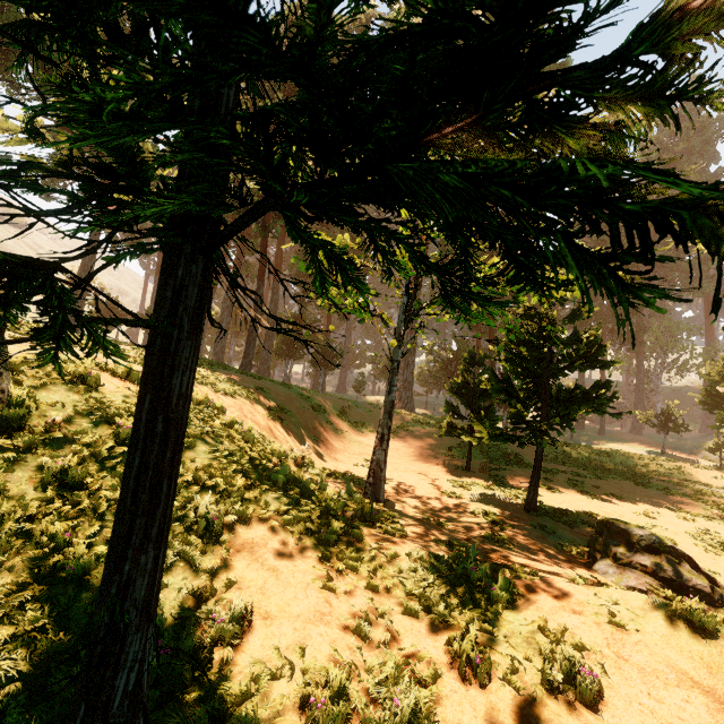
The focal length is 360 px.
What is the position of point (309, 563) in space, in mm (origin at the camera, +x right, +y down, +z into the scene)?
(-886, 3401, 6098)

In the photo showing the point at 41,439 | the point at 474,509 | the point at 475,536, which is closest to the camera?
the point at 41,439

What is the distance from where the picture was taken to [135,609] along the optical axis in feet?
9.79

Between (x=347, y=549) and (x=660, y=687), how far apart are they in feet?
15.1

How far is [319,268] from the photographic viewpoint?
2.99 metres

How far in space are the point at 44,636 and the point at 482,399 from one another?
56.2ft

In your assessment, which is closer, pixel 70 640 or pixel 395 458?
pixel 70 640

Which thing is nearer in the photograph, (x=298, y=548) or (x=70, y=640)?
(x=70, y=640)

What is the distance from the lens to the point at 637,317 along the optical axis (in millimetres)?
46438

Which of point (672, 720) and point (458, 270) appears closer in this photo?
point (458, 270)

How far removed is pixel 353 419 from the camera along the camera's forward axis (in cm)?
2450

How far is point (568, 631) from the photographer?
5.32 metres

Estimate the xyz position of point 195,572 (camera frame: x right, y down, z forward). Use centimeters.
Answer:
(-246, 311, 533)

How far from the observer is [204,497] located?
663 centimetres

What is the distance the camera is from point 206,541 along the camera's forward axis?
581 cm

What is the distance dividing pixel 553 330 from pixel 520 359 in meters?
1.42

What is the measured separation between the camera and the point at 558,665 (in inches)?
180

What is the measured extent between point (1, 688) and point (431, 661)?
181 inches

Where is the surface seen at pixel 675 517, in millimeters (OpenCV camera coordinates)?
(12893, 6388, 14867)

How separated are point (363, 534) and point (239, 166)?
7.34 meters

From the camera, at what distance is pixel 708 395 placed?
2683 centimetres

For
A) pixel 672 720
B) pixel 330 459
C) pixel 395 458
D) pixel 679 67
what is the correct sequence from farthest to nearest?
pixel 395 458
pixel 330 459
pixel 672 720
pixel 679 67

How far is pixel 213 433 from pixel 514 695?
7.19m
